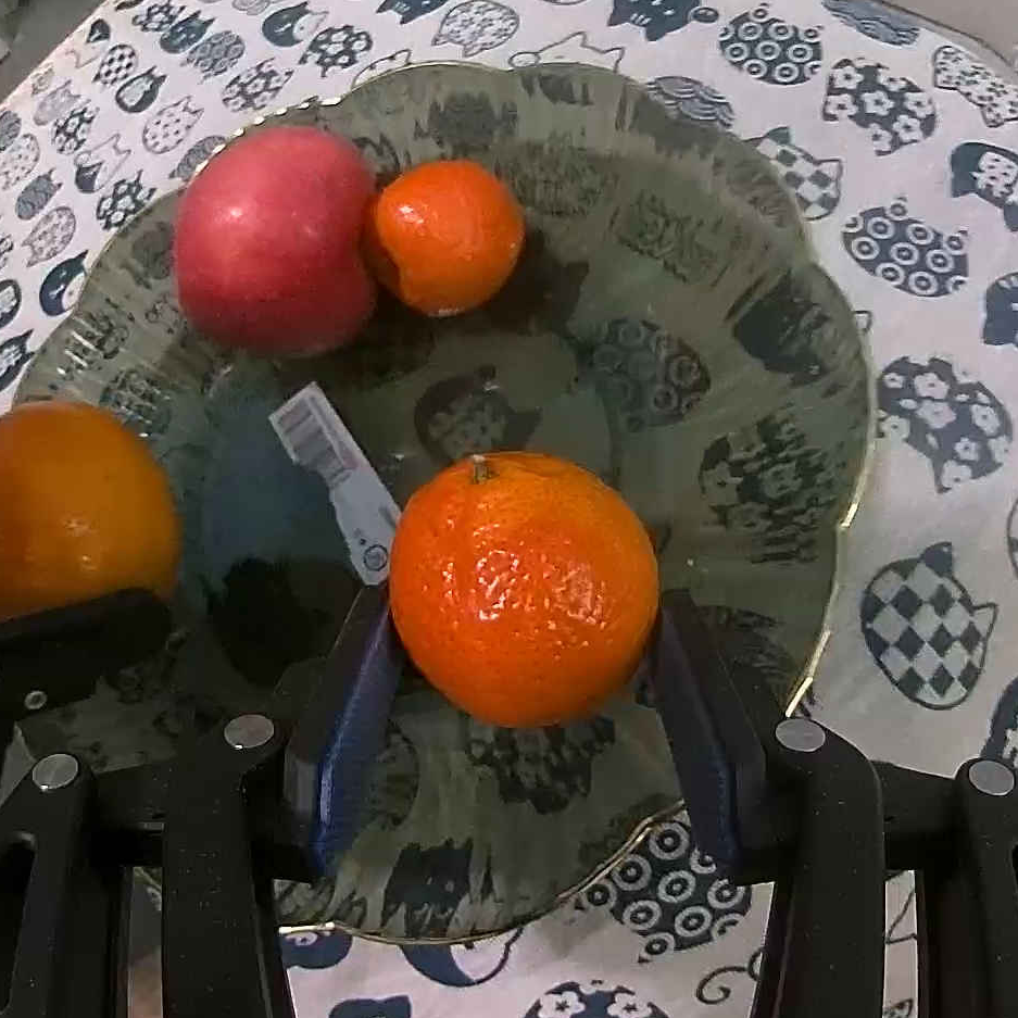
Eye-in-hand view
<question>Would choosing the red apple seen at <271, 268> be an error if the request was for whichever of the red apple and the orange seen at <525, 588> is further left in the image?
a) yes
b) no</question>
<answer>b) no</answer>
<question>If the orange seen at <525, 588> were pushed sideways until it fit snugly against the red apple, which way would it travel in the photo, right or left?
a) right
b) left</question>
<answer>b) left</answer>
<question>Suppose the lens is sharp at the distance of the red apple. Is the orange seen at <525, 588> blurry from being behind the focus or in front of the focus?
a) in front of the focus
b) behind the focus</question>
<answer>a) in front of the focus</answer>
